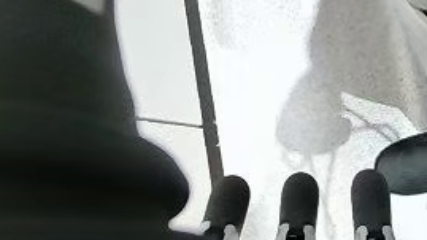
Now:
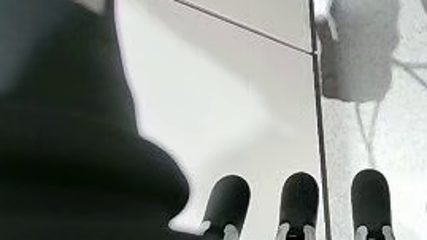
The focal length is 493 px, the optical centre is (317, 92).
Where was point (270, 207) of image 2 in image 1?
out of view
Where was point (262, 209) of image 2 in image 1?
out of view
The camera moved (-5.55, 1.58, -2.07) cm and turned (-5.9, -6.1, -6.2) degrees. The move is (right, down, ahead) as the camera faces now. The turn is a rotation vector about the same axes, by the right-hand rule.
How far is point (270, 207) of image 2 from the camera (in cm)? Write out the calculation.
In image 1: out of view, so can't triangulate
Depth by eye ≈ 44.8 cm
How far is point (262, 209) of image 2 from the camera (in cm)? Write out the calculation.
In image 1: out of view, so can't triangulate
Depth by eye ≈ 43.0 cm
